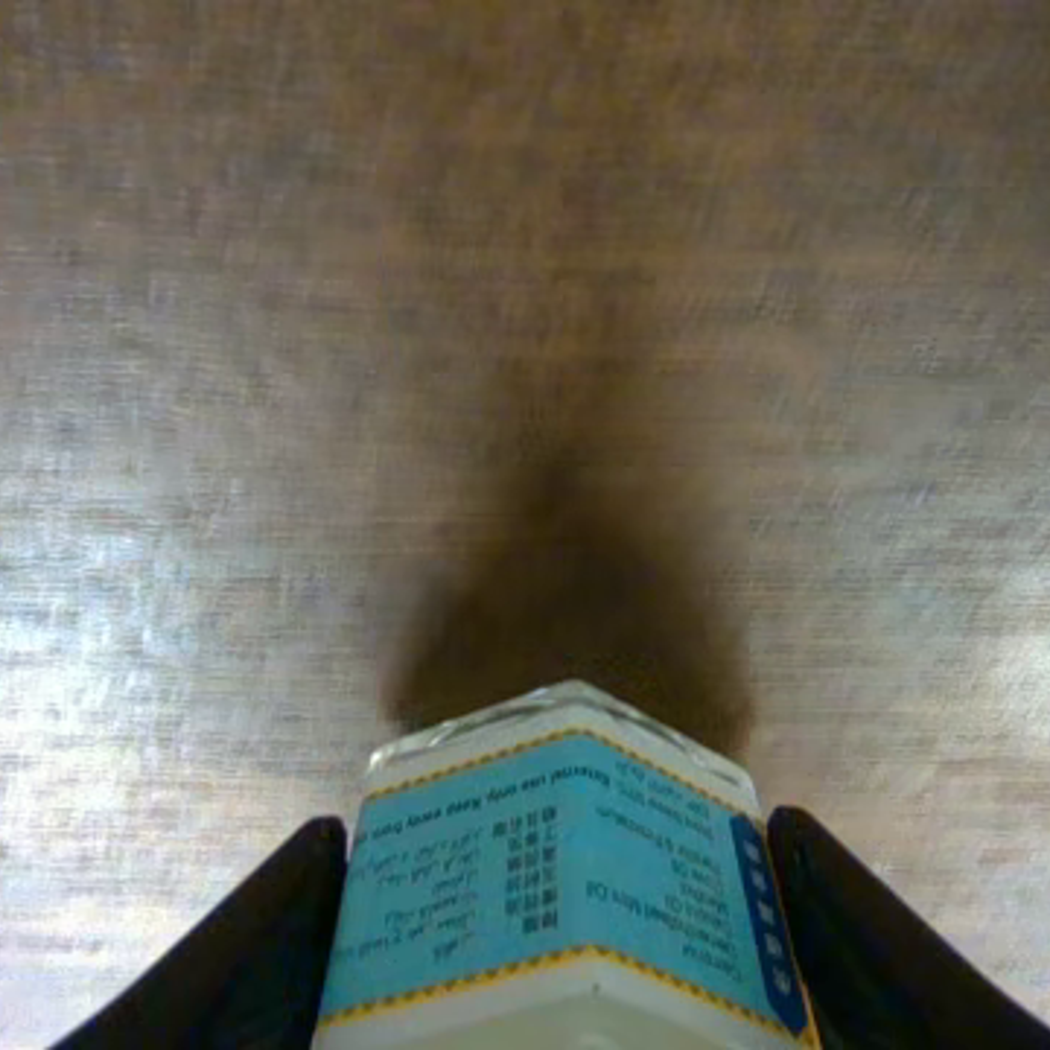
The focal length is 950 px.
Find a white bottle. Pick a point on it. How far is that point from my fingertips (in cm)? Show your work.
Where the fingertips would meet: pixel (556, 862), depth ~ 9.5 cm
White bottle: pixel (558, 923), depth ~ 6.8 cm
Ahead = object depth - fingertip depth = 6.8 - 9.5 = -2.7 cm
Right of the fingertips ~ 0.0 cm
Down from the fingertips ~ -0.5 cm
Total distance = sqrt(ahead**2 + right**2 + down**2) = sqrt((-2.7)**2 + 0.0**2 + (-0.5)**2) = 2.7 cm
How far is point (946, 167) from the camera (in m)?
0.07
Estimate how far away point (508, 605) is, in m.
0.09
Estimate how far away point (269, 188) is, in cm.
7.2
